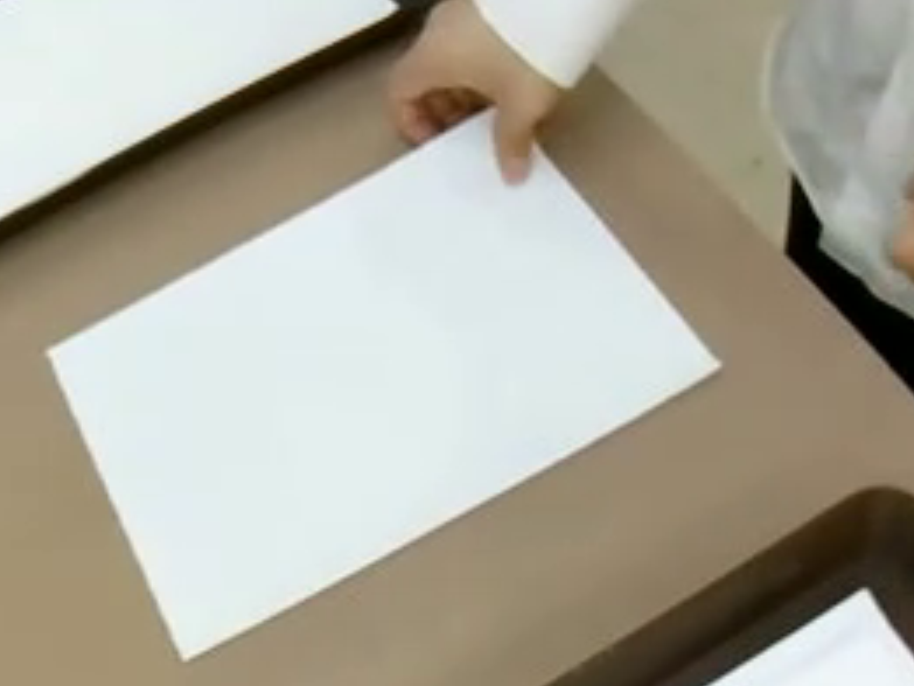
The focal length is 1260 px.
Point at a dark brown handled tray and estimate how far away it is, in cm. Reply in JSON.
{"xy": [880, 544], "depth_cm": 52.2}
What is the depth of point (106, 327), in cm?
68.8
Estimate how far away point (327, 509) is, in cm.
60.6
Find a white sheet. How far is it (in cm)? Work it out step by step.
Pixel: (446, 330)
Endpoints: (117, 507), (613, 238)
Size in pixels = √((613 - 117)² + (507 - 238)²) = 564 px
Real size ≈ 29.1 cm
Distance from the camera = focal length · real size / size in pixels = 1260 · 29.1 / 564 = 65.0 cm
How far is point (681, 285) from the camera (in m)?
0.623
